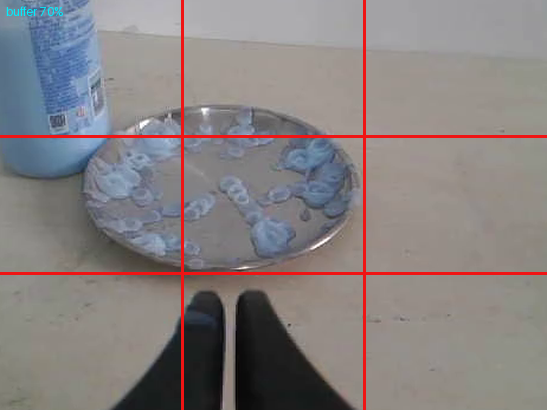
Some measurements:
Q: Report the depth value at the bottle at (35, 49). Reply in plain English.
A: The depth is 0.378 metres.
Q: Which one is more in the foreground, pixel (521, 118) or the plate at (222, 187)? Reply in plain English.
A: The plate at (222, 187) is closer to the camera.
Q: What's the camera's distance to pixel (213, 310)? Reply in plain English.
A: Around 0.106 metres.
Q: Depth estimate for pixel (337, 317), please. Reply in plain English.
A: Roughly 0.346 metres from the viewpoint.
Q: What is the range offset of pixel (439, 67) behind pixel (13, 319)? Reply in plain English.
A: Estimated 0.301 metres.
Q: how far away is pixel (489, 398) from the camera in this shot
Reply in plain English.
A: The camera is 0.310 metres from pixel (489, 398).
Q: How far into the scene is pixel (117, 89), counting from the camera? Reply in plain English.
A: Estimated at 0.568 metres.
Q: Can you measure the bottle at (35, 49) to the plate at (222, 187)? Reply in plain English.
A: 0.163 metres or so.
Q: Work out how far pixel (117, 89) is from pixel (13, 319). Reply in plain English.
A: 0.298 metres
